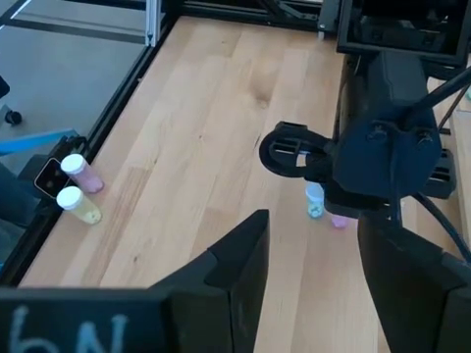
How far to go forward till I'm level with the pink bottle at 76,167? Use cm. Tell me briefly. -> 27.0 cm more.
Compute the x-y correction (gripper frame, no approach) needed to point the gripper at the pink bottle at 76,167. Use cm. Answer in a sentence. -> Move the gripper 26.9 cm left and 7.6 cm down.
